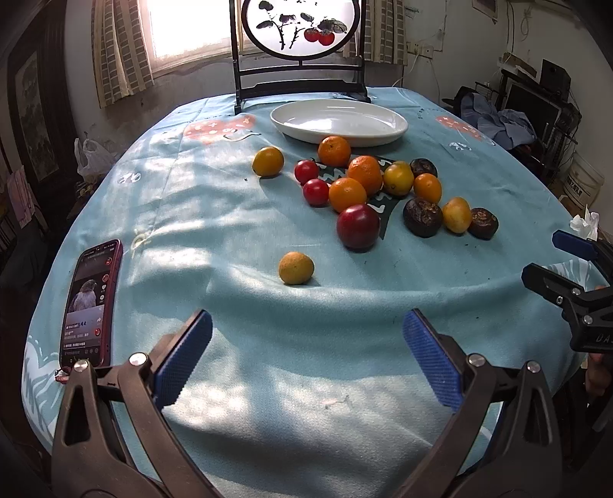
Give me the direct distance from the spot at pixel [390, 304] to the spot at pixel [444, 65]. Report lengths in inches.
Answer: Looks like 64.1in.
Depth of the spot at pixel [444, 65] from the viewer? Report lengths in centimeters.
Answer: Depth: 96.6cm.
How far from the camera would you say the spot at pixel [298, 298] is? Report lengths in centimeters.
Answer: 15.8cm from the camera.
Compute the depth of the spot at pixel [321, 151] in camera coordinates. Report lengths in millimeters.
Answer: Approximately 300mm.
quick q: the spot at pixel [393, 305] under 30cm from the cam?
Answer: Yep
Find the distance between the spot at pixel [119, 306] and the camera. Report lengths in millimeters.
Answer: Estimated at 166mm.
